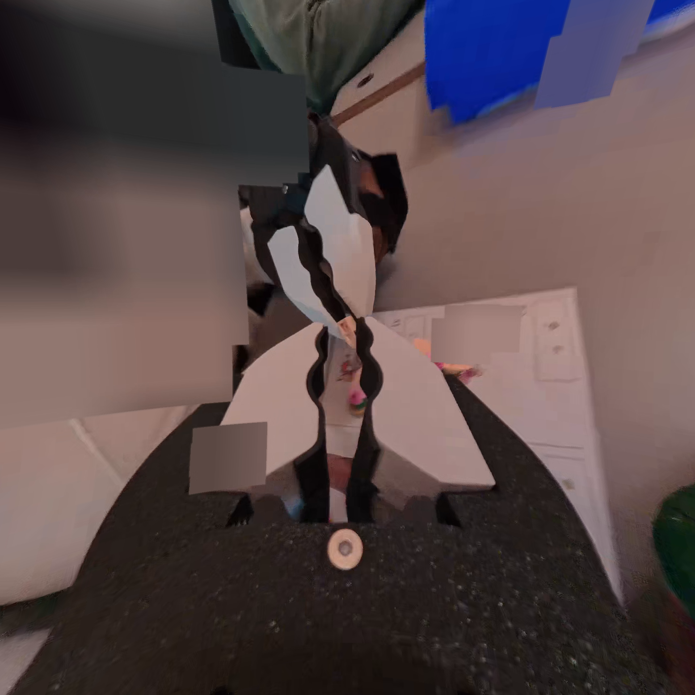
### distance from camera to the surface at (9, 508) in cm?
16.3 cm

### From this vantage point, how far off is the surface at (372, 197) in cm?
18.7 cm

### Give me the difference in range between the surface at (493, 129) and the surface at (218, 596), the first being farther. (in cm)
25.0 cm

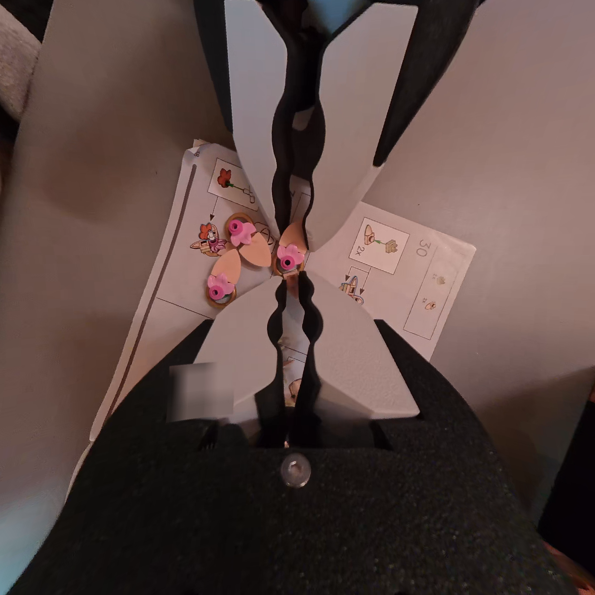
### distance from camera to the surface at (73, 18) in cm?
14.8 cm

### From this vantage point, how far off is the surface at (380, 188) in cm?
14.9 cm

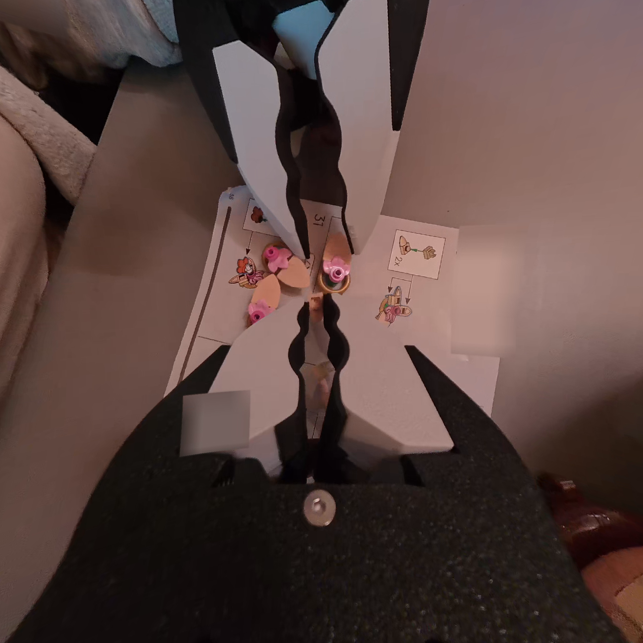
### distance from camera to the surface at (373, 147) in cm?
11.3 cm

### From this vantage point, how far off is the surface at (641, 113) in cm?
16.2 cm

